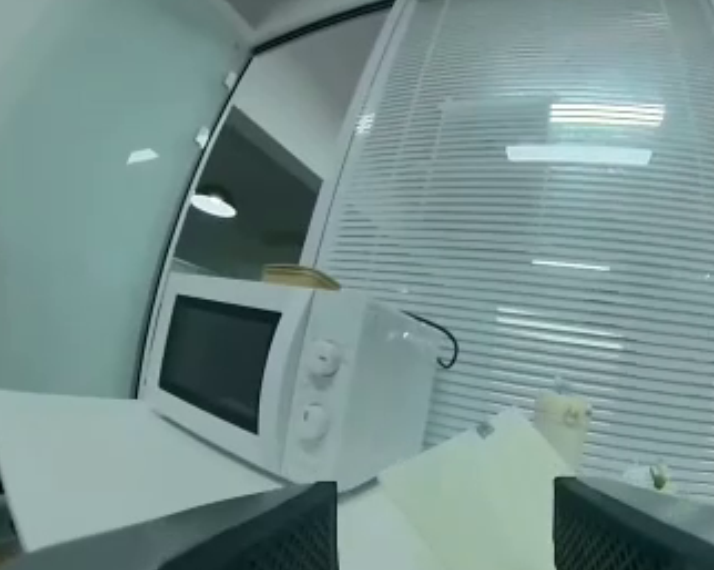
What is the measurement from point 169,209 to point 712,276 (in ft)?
5.961

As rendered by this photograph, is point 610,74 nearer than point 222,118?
Yes

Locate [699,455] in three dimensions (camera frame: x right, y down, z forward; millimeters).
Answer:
(590, 301, 344)

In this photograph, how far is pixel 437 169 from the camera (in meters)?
0.819

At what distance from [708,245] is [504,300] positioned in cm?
45.1

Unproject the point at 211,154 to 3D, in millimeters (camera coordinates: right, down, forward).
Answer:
(-687, -604, 1544)

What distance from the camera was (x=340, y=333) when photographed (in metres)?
0.384

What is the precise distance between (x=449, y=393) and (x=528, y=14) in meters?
1.195

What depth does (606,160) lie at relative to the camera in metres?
0.599

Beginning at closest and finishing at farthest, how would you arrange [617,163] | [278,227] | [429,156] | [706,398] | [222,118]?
[706,398], [617,163], [429,156], [278,227], [222,118]

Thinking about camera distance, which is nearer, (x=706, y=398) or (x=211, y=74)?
(x=706, y=398)

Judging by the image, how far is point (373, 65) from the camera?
1047 millimetres

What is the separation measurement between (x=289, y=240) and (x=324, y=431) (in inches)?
40.11

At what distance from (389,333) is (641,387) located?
48.2cm

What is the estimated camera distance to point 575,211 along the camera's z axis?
0.609 m

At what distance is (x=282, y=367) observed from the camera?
0.395 metres

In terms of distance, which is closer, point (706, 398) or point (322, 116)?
point (706, 398)

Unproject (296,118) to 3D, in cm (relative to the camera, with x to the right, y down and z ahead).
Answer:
(-31.0, -78.3, 156.4)

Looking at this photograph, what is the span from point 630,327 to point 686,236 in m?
0.236

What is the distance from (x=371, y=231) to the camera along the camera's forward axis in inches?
33.82

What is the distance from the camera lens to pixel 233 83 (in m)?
1.585

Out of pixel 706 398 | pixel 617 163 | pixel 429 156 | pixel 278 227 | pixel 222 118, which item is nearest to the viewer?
pixel 706 398

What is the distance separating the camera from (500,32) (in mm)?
878
